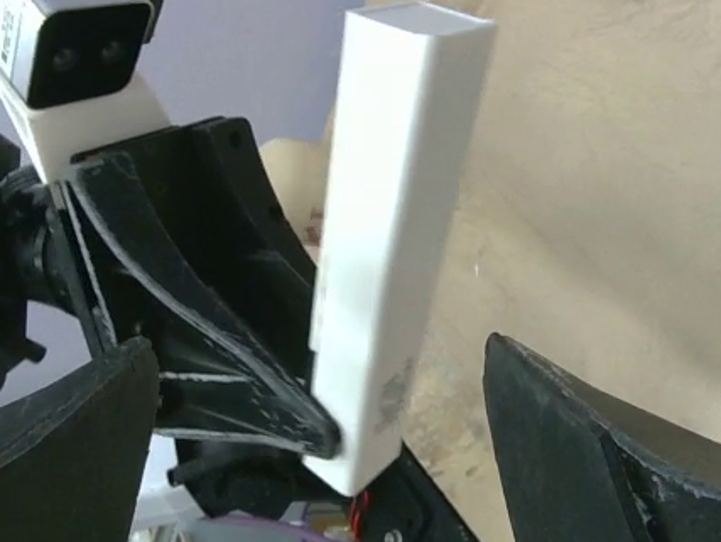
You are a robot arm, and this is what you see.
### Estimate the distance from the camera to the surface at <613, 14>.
0.385 meters

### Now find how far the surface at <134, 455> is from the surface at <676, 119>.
0.317 meters

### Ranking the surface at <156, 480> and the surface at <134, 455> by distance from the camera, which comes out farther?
the surface at <156, 480>

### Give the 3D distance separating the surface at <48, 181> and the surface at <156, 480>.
0.268 meters

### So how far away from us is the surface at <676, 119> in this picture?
0.343 meters

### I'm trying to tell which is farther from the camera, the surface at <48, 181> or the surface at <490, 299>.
the surface at <490, 299>

